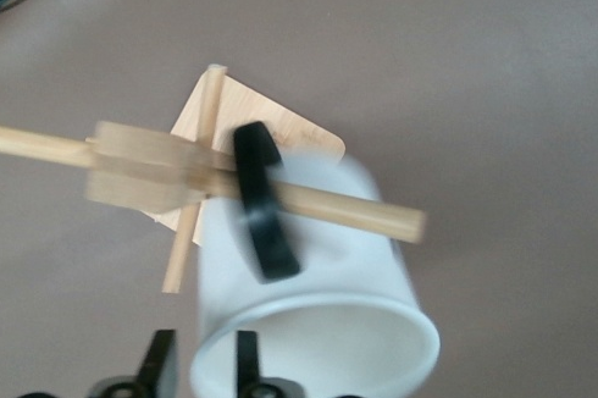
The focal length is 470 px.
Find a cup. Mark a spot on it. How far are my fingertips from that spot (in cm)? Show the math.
Where the fingertips would meet: at (203, 374), depth ≈ 16.4 cm
Cup: at (342, 327), depth ≈ 22.9 cm
Ahead = object depth - fingertip depth = 22.9 - 16.4 = 6.5 cm
Right of the fingertips ≈ 6.3 cm
Down from the fingertips ≈ 0.2 cm
Total distance = sqrt(ahead^2 + right^2 + down^2) = sqrt(6.5^2 + 6.3^2 + 0.2^2) = 9.1 cm
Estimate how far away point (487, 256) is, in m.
0.46
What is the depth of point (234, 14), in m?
0.48
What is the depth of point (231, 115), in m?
0.47
